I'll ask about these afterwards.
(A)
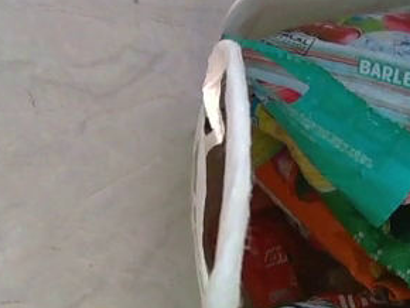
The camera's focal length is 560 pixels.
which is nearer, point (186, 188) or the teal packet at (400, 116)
the teal packet at (400, 116)
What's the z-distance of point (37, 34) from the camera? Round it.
roughly 17 inches
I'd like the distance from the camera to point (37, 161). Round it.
roughly 16 inches
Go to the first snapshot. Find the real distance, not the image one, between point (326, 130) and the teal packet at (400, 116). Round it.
roughly 1 inch
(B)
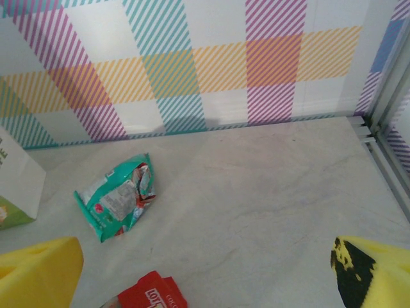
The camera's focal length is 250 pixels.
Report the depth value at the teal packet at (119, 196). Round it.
roughly 16 inches
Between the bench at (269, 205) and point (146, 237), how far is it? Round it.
roughly 8 inches
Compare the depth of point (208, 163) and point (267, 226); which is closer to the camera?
point (267, 226)
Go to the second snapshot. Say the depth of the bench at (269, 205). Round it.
roughly 15 inches
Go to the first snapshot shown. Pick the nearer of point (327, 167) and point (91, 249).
point (327, 167)
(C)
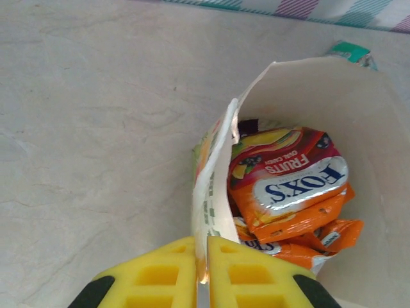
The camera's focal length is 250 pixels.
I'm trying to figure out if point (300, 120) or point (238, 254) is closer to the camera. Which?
point (238, 254)
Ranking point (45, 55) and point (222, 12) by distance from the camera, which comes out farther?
point (222, 12)
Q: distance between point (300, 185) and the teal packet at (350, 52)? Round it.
roughly 18 inches
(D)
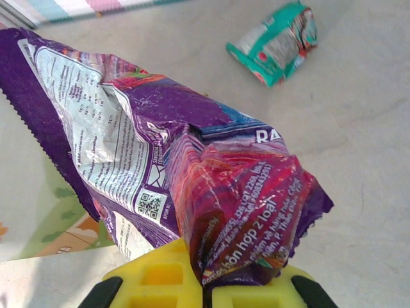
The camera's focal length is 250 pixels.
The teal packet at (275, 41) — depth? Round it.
roughly 16 inches
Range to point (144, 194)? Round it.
roughly 4 inches
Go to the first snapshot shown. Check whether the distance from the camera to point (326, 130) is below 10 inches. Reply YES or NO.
YES
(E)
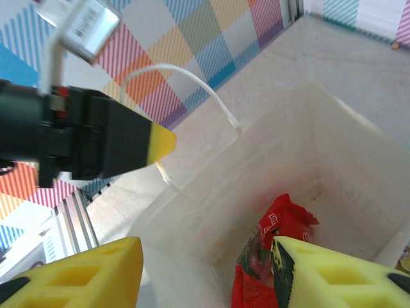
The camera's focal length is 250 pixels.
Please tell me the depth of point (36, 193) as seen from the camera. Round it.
roughly 23 inches
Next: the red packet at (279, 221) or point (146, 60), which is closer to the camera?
the red packet at (279, 221)
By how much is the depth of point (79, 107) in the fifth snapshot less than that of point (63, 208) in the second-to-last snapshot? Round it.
5 inches
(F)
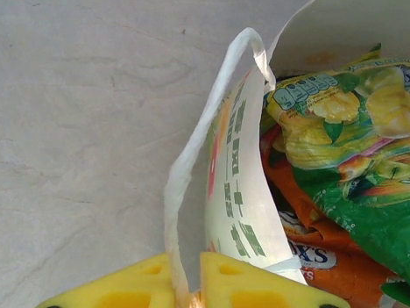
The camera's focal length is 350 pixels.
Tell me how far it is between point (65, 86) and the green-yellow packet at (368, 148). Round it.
roughly 13 inches
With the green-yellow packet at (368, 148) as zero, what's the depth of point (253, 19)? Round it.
roughly 11 inches
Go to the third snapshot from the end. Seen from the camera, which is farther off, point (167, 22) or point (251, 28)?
point (167, 22)
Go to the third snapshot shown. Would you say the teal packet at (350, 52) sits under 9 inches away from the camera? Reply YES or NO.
NO
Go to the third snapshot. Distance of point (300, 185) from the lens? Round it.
roughly 8 inches
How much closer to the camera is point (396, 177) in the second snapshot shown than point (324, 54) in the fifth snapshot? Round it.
6 inches
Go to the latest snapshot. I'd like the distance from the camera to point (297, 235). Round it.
roughly 7 inches
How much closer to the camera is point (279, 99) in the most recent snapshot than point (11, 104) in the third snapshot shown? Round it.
8 inches
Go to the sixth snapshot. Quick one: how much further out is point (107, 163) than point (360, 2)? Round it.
roughly 7 inches
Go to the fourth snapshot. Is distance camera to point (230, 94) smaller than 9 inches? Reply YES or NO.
NO
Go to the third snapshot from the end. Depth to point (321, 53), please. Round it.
roughly 16 inches
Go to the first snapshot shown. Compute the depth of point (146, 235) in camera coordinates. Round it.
roughly 16 inches
